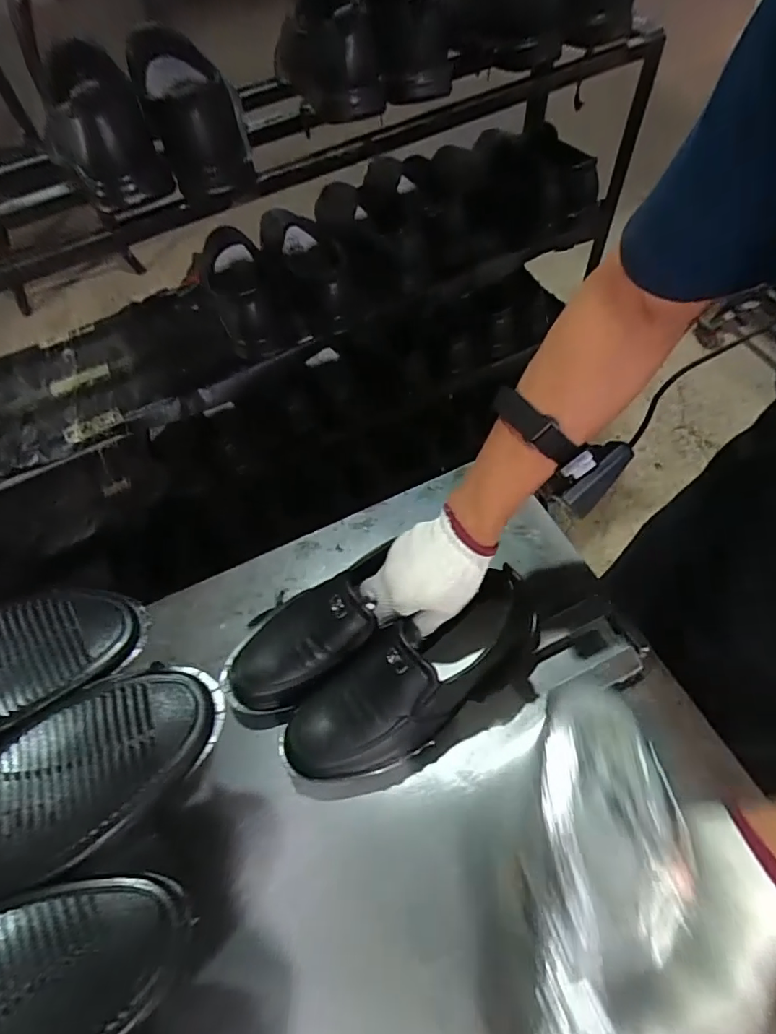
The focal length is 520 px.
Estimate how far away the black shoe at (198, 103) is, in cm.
58.2
